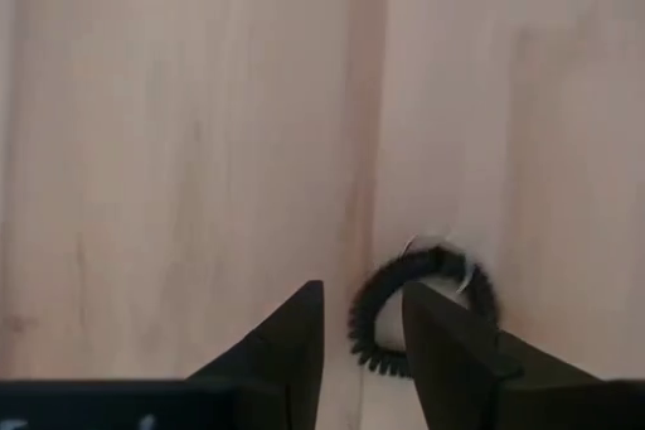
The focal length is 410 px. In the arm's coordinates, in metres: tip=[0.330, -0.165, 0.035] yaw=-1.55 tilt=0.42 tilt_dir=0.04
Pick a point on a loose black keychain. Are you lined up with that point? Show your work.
Loose black keychain: pixel (371, 305)
Where the gripper would land: (357, 290)
Offset right in the image ≈ 0.005 m
Offset up in the image ≈ -0.006 m
Image right, in the arm's axes = (cos(yaw), sin(yaw)) = (cos(-1.55), sin(-1.55)) = (0.021, -1.000)
Image up, in the arm's axes = (-sin(yaw), cos(yaw)) = (1.000, 0.021)
Move = offset right * image right + offset up * image up = 0.005 * (0.021, -1.000) + (-0.006) * (1.000, 0.021) = (-0.006, -0.005) m
Goal = tip + move = (0.330, -0.165) + (-0.006, -0.005) = (0.324, -0.170) m
Distance to move = sqrt((-0.006)^2 + (-0.005)^2) = 0.008 m
Lined up (within 0.02 m)? 0.008 < 0.02, so yes
